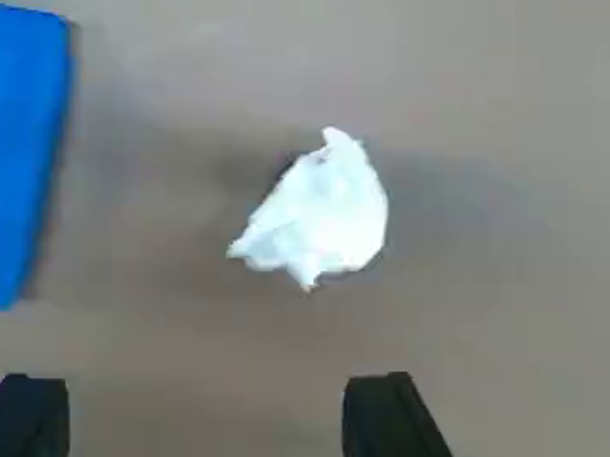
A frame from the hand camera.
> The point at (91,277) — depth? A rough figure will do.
Roughly 17in
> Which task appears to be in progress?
The gripper appears to be approaching the crumpled white item, possibly to pick it up.
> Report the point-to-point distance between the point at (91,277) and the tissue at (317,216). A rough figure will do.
Roughly 6in
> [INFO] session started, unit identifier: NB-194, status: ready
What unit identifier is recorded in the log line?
The recorded unit identifier is NB-194.
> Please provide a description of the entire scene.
A crumpled white item that looks like a tissue rests on a smooth, greyish-brown surface marked by soft shadows. Part of a bright blue object is visible along the left edge. Two dark gripper fingers extend into view from the bottom, and the image is somewhat blurred.
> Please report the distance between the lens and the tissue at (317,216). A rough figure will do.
Roughly 16in
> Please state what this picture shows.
The picture shows a crumpled white item resembling a tissue on a plain greyish-brown surface, with part of a blue object at the left and two dark gripper fingers at the bottom.
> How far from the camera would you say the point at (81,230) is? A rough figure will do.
Roughly 16in
